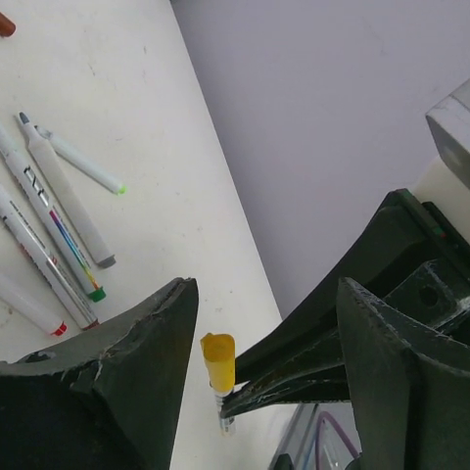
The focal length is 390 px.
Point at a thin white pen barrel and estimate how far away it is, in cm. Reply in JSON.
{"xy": [63, 147], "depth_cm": 26.2}
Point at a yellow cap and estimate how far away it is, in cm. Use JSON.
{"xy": [217, 347], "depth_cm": 14.2}
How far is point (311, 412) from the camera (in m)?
0.567
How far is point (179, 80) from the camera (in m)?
0.550
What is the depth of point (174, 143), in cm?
45.7
